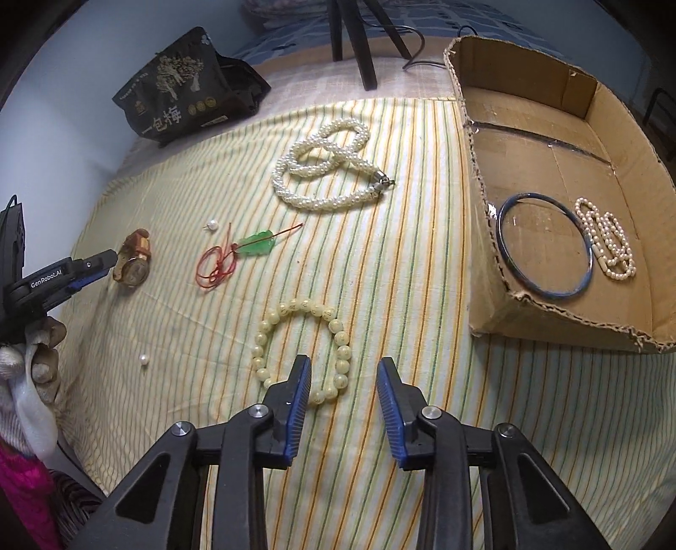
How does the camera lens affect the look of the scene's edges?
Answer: The wide-angle lens makes the edges look curved, with dark corners.
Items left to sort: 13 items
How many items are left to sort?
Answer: There are 13 items left to sort.
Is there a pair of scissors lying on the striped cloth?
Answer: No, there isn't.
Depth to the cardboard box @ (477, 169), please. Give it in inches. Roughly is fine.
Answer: 3
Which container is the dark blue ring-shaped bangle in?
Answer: The bangle is in the open cardboard box.
